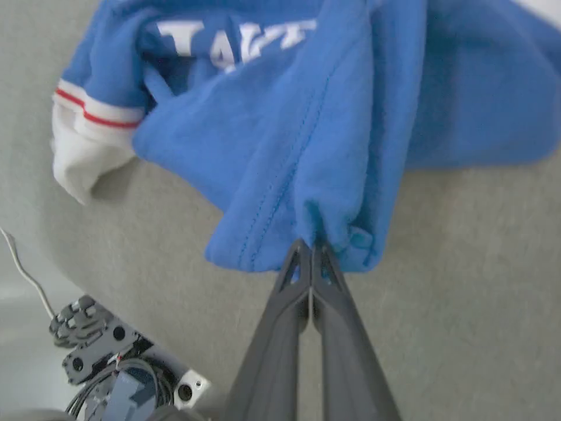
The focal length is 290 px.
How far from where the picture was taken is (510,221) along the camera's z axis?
13.1 centimetres

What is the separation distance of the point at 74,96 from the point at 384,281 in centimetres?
23.1

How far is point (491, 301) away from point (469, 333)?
0.065 feet

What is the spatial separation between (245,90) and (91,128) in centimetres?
11.2

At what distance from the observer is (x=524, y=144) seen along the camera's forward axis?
0.123 m

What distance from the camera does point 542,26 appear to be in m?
0.113

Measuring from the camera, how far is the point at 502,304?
0.428 feet

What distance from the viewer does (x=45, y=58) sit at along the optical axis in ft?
0.858

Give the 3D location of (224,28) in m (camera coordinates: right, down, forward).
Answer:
(-0.034, -0.111, 0.177)

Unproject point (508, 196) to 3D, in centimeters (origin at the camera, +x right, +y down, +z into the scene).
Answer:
(11.4, -0.7, 13.3)

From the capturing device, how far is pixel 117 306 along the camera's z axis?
230mm

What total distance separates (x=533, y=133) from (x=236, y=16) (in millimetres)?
175

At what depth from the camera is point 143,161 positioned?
21.5 cm

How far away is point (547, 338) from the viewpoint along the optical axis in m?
0.123

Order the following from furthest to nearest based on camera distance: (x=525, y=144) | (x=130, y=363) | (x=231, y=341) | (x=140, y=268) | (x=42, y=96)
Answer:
(x=130, y=363)
(x=42, y=96)
(x=140, y=268)
(x=231, y=341)
(x=525, y=144)

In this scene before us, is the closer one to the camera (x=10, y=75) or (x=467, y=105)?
(x=467, y=105)

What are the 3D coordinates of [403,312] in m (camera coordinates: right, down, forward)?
(0.065, 0.054, 0.147)

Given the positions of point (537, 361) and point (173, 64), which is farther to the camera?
point (173, 64)

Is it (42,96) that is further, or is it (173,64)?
(42,96)

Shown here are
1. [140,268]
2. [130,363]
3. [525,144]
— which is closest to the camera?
[525,144]

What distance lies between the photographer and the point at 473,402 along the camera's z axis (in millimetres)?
133

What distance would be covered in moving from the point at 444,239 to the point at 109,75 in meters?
0.215

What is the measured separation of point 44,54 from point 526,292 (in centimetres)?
39.5
